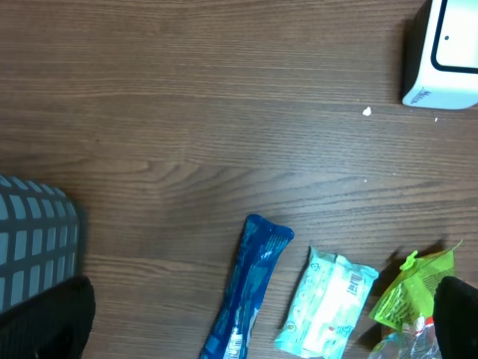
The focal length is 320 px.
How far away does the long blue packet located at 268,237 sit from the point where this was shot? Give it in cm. 37.7 cm
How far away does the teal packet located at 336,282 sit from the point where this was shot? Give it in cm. 37.3 cm
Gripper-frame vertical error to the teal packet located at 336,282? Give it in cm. 19.8 cm down
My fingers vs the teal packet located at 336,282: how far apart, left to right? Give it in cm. 8.9 cm to the right
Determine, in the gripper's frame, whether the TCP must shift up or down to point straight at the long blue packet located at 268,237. down
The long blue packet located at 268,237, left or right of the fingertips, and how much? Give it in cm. 1.0 cm to the right
